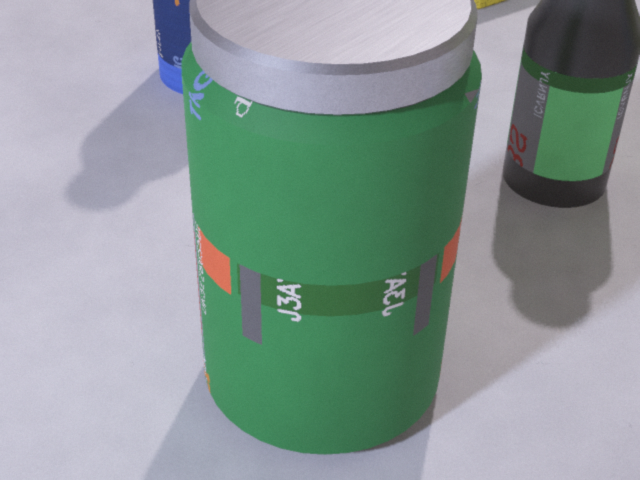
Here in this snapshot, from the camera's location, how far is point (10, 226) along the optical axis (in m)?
0.42

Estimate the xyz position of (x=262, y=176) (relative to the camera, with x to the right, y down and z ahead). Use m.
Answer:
(-0.015, -0.017, 0.259)

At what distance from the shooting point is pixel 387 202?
0.26 m

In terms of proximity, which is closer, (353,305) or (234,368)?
(353,305)

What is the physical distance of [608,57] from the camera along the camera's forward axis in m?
0.39

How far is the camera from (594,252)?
418mm

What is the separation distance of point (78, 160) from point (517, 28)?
0.27m

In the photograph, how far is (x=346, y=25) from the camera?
0.26 meters

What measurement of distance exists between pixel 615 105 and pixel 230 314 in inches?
8.02

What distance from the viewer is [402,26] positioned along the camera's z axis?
0.26 metres

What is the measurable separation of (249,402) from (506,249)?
0.15m

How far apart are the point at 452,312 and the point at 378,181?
142 mm

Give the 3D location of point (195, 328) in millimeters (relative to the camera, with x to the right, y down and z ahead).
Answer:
(-48, 34, 377)

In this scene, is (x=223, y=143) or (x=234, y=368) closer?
(x=223, y=143)

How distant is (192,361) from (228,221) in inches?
4.04

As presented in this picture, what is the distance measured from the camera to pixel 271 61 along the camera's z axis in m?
0.24

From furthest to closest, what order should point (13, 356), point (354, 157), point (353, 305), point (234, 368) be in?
point (13, 356) → point (234, 368) → point (353, 305) → point (354, 157)

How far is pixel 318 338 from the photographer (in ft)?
0.95

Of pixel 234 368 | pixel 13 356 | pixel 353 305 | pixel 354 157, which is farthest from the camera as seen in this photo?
pixel 13 356

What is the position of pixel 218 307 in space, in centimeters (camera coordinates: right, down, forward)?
(-3.1, 2.1, 30.5)

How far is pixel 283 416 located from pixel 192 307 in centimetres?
8.6

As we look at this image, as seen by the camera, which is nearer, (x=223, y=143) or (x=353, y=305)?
(x=223, y=143)

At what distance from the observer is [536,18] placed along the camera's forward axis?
0.41 meters
